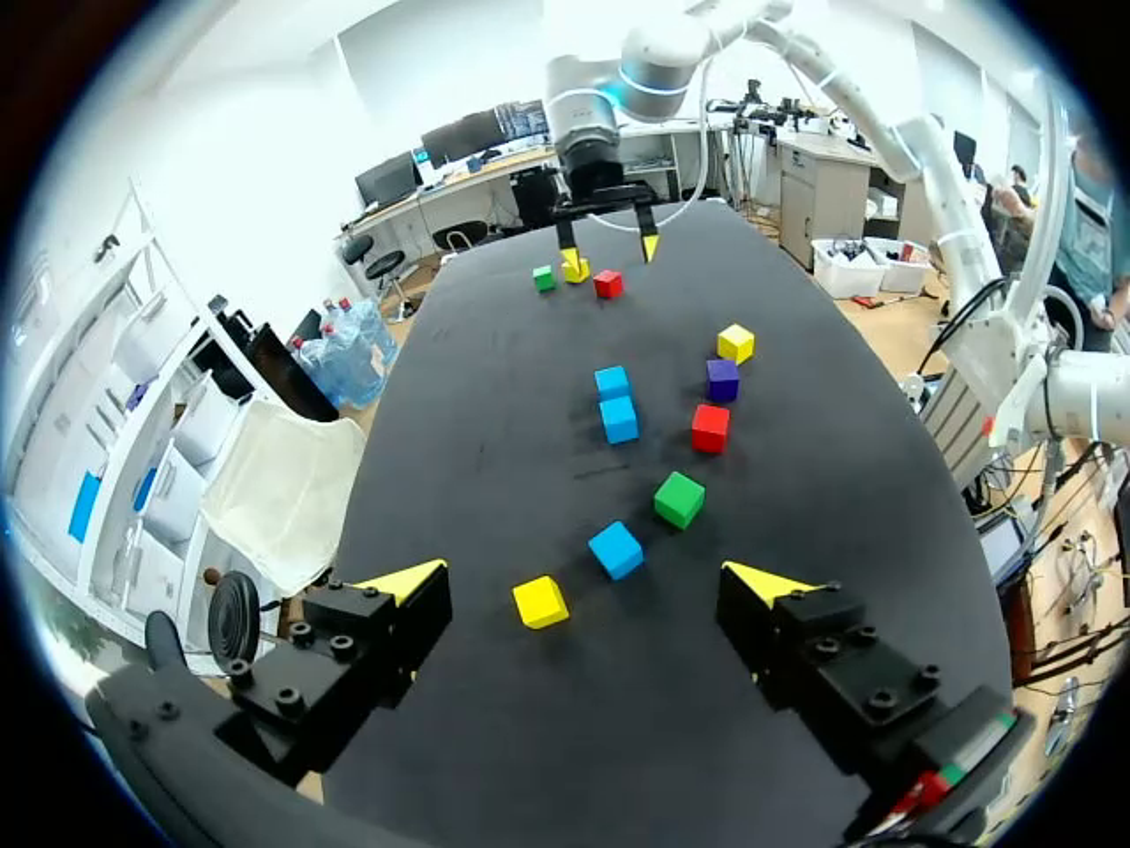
The vector from the blue cube near (617, 550) to the yellow cube near (542, 603) has a length of 6.8 centimeters.
The physical width of the blue cube near (617, 550) comes out to 3.3 centimeters.
The depth of the yellow cube near (542, 603) is 25.1 centimeters.
